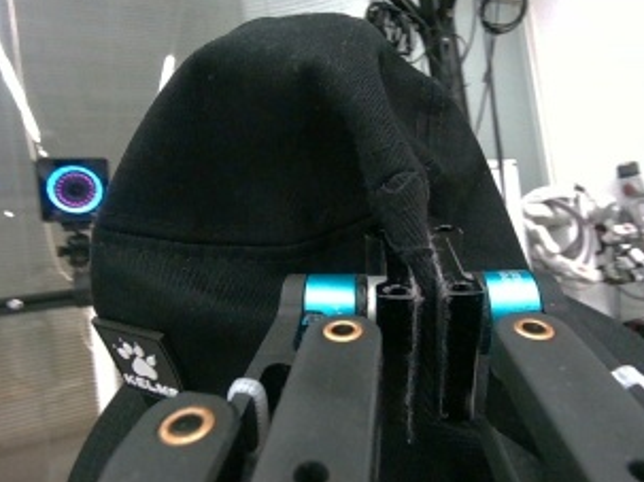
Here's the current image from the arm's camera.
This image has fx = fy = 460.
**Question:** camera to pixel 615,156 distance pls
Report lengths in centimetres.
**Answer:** 313 centimeters

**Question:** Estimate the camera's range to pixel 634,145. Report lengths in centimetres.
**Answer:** 300 centimeters

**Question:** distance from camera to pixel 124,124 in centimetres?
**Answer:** 225 centimeters

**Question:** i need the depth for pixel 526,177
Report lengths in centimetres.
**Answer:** 347 centimeters

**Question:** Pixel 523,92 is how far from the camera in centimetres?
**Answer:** 358 centimeters

